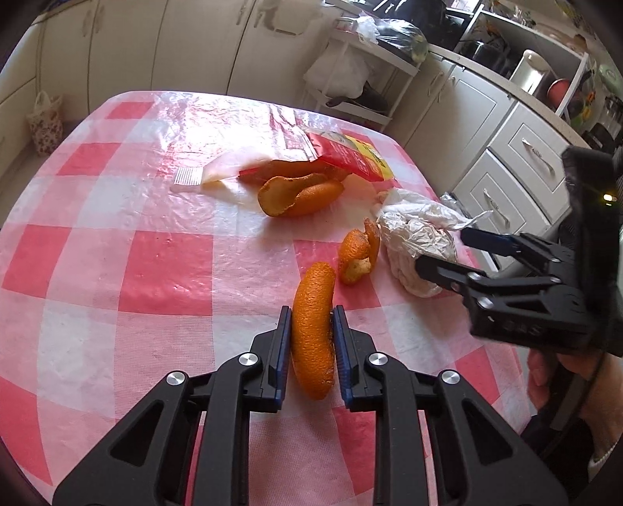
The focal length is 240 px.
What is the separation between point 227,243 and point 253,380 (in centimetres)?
9.6

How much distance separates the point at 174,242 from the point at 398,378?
0.454 feet

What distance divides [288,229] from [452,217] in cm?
14.9

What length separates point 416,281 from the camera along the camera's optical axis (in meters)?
0.169

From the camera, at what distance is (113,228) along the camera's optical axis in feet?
0.384

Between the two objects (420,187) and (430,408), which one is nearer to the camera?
(430,408)

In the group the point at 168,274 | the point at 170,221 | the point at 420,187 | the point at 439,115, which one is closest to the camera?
the point at 168,274

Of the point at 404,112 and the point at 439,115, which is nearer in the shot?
the point at 439,115

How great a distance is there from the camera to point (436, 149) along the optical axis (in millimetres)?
765

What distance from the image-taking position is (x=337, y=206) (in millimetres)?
213

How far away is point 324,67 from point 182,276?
91.8 cm

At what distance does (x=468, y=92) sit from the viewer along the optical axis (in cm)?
57.7

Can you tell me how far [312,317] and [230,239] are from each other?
7.6 cm

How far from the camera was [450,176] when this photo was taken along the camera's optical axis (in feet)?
2.377

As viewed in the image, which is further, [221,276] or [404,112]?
[404,112]

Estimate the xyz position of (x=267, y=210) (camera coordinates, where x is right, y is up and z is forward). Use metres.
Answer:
(-0.030, 0.029, 0.162)

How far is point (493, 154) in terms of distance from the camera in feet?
1.795

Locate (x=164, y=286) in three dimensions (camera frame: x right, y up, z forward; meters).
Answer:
(-0.080, -0.018, 0.113)

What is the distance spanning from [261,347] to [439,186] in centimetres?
89.0

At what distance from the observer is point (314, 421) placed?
0.099m

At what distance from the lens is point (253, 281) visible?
0.138 m

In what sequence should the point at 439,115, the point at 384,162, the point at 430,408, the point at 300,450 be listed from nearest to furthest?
1. the point at 430,408
2. the point at 300,450
3. the point at 384,162
4. the point at 439,115

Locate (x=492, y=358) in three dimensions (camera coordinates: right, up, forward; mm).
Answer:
(171, -99, 163)
